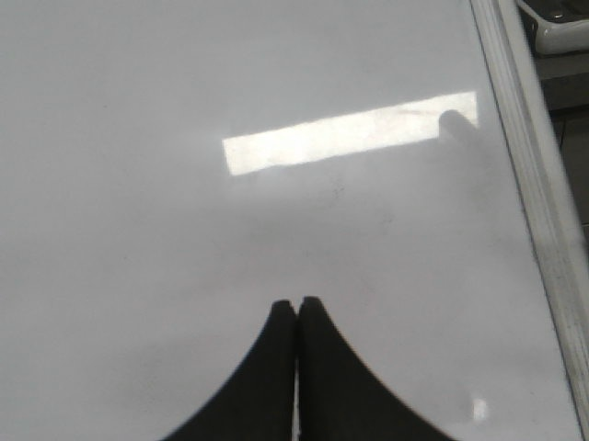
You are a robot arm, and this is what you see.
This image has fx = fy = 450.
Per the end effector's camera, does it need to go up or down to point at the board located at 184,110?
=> up
